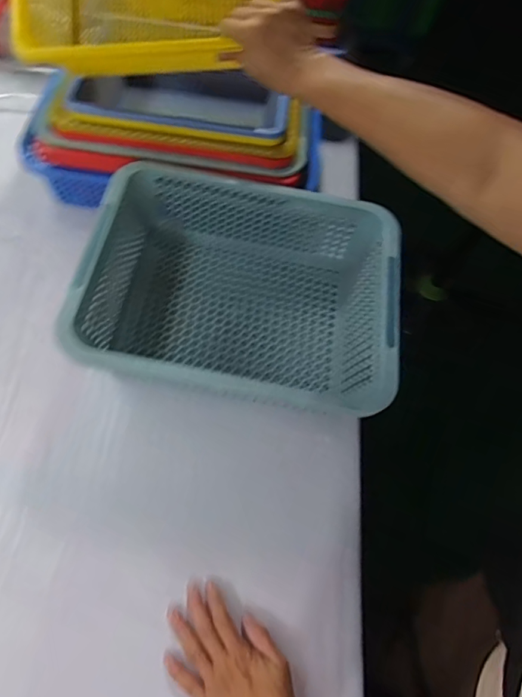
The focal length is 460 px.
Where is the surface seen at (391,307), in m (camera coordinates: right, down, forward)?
(0.161, -0.054, 0.573)

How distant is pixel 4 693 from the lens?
0.502 meters

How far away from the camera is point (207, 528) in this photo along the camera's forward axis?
57.9 centimetres

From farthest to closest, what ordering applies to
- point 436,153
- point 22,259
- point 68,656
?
point 22,259 → point 68,656 → point 436,153

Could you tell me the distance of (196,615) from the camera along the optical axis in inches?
20.71

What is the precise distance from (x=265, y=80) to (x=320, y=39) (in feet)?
1.293

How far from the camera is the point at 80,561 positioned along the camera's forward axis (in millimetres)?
554

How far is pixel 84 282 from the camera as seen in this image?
527 mm

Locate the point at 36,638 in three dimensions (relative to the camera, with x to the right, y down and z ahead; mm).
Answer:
(-239, 303, 523)

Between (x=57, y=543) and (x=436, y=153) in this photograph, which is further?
(x=57, y=543)

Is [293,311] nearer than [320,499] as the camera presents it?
No

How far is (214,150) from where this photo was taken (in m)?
0.607

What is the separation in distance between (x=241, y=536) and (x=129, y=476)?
0.154 meters

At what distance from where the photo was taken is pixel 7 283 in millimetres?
663

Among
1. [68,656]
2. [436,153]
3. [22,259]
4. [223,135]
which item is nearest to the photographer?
[436,153]

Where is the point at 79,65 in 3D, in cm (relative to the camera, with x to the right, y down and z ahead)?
(-22.1, -34.5, 51.4)

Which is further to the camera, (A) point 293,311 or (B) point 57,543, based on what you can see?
(A) point 293,311

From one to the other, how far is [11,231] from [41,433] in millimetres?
327

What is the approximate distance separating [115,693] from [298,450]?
1.036 feet

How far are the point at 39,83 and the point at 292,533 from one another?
880 millimetres

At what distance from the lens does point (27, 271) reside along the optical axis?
2.210 feet

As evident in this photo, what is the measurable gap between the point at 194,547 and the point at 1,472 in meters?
0.248

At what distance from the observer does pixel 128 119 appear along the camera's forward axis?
583 mm
